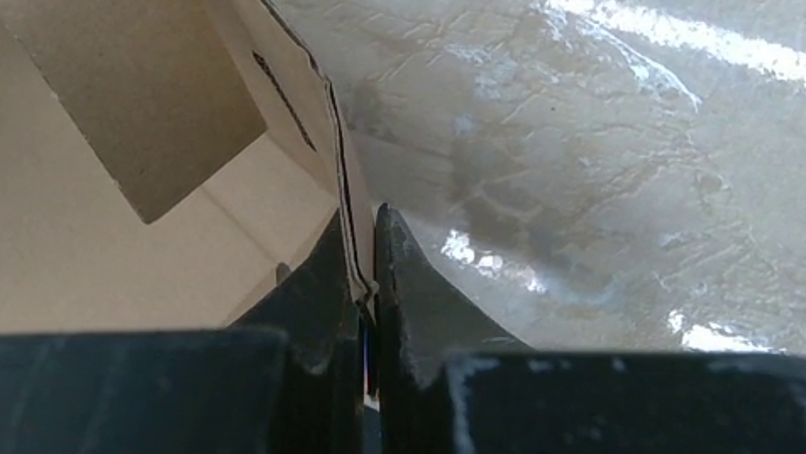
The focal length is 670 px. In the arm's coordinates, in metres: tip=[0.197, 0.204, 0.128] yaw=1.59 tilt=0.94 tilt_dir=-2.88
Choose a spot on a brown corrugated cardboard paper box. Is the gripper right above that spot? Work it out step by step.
Brown corrugated cardboard paper box: at (71, 11)
Going straight down, the gripper lands at: (467, 192)
Offset right in the picture ≈ -0.029 m
Offset up in the picture ≈ 0.038 m
Picture right, in the arm's axes = (cos(yaw), sin(yaw)) = (cos(1.59), sin(1.59)) = (-0.019, 1.000)
Picture up, in the arm's axes = (-sin(yaw), cos(yaw)) = (-1.000, -0.019)
Move = offset right × picture right + offset up × picture up = -0.029 × (-0.019, 1.000) + 0.038 × (-1.000, -0.019) = (-0.037, -0.030) m
Goal = tip + move = (0.197, 0.204) + (-0.037, -0.030) = (0.160, 0.174) m
Length of the move = √((-0.037)² + (-0.030)²) = 0.048 m
Lined up (within 0.02 m)? 0.048 ≥ 0.02, so no
